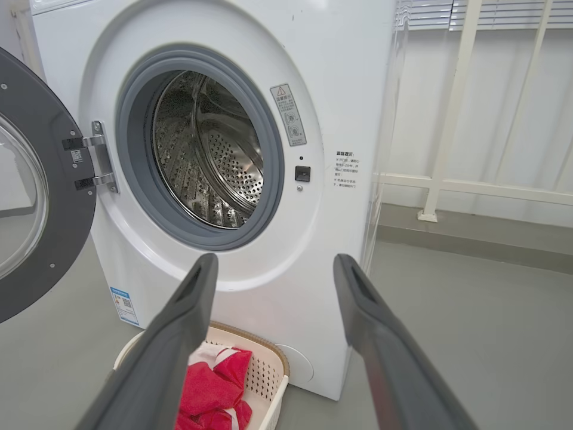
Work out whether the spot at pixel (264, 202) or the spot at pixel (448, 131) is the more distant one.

The spot at pixel (448, 131)

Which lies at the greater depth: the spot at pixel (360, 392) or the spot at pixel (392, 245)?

The spot at pixel (392, 245)

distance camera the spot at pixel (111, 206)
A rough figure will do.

Around 59 cm

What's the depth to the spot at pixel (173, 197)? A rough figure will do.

Around 63 cm

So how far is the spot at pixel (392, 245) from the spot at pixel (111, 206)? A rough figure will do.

Around 101 cm

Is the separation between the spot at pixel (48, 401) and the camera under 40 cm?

No

